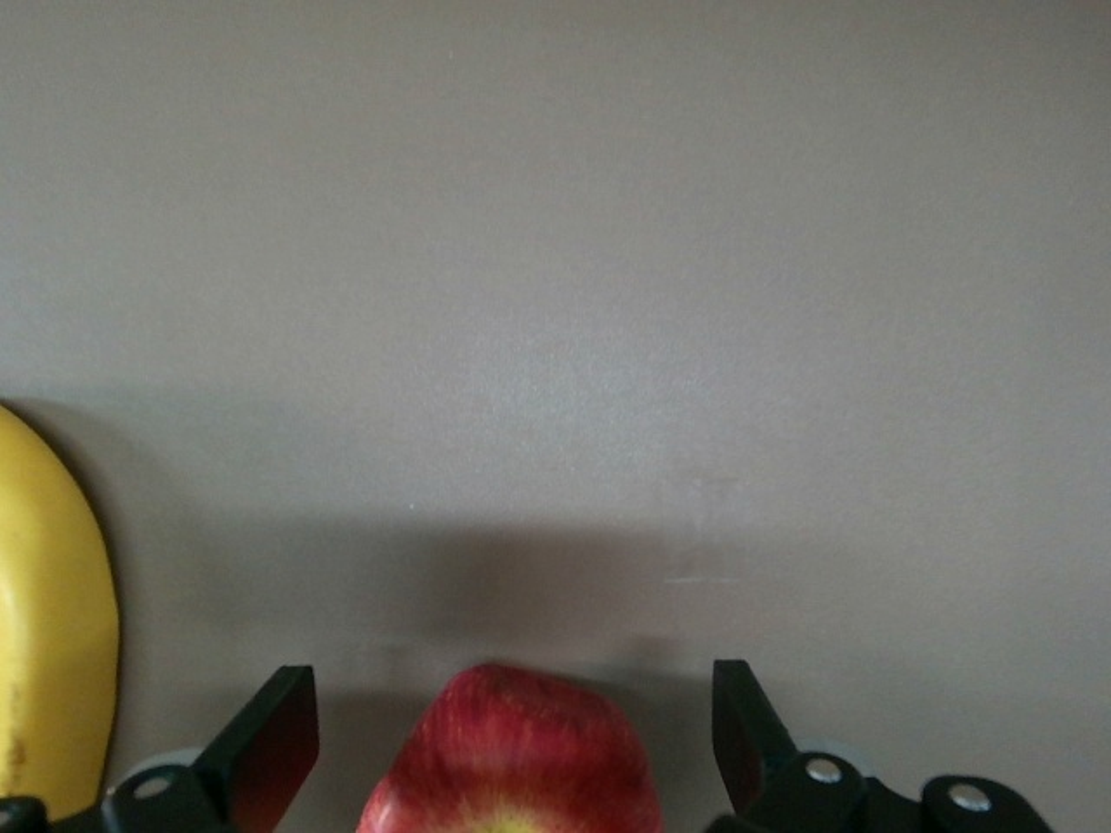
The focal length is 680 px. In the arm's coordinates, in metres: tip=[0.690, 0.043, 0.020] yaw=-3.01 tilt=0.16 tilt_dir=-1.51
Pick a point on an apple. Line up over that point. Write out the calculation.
Apple: at (512, 764)
Where the gripper would land: (518, 678)
Gap right in the picture ≈ -0.001 m
Gap up in the picture ≈ -0.012 m
Picture right, in the arm's axes = (cos(yaw), sin(yaw)) = (cos(-3.01), sin(-3.01)) = (-0.991, -0.131)
Picture up, in the arm's axes = (-sin(yaw), cos(yaw)) = (0.131, -0.991)
Move = gap right * picture right + gap up * picture up = -0.001 * (-0.991, -0.131) + (-0.012) * (0.131, -0.991) = (-0.001, 0.012) m
Target = tip + move = (0.690, 0.043) + (-0.001, 0.012) = (0.689, 0.055) m
Distance to move = sqrt((-0.001)^2 + 0.012^2) = 0.012 m
Lined up to begin with (within 0.02 m)? 0.012 < 0.02, so yes
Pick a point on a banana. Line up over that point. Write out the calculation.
Banana: at (52, 644)
Where the gripper would land: (518, 678)
Gap right in the picture ≈ -0.115 m
Gap up in the picture ≈ 0.010 m
Picture right, in the arm's axes = (cos(yaw), sin(yaw)) = (cos(-3.01), sin(-3.01)) = (-0.991, -0.131)
Picture up, in the arm's axes = (-sin(yaw), cos(yaw)) = (0.131, -0.991)
Move = gap right * picture right + gap up * picture up = -0.115 * (-0.991, -0.131) + 0.010 * (0.131, -0.991) = (0.115, 0.005) m
Target = tip + move = (0.690, 0.043) + (0.115, 0.005) = (0.805, 0.048) m
Distance to move = sqrt(0.115^2 + 0.005^2) = 0.115 m
Lined up to begin with (within 0.02 m)? 0.115 >= 0.02, so no
